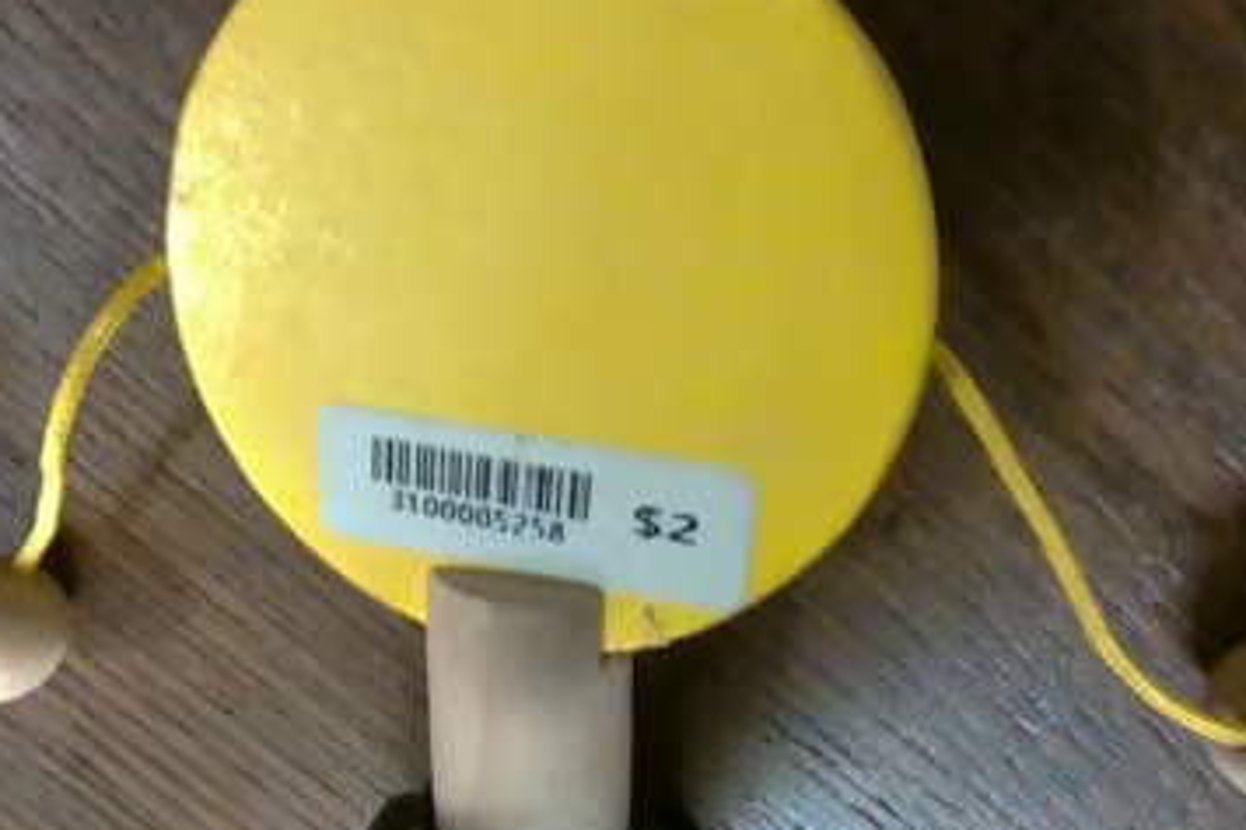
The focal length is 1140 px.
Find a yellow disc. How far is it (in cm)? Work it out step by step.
Position in the image: (554, 201)
Opposite edges: (174, 185), (931, 305)
Span in pixels = √((931 − 174)² + (305 − 185)²) = 766 px
Actual span ≈ 4.8 cm
Depth = focal length × actual span ÷ span in pixels = 1140 × 4.8 ÷ 766 = 7.1 cm
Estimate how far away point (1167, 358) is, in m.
0.08
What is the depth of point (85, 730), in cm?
10.5
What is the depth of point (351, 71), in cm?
6.9
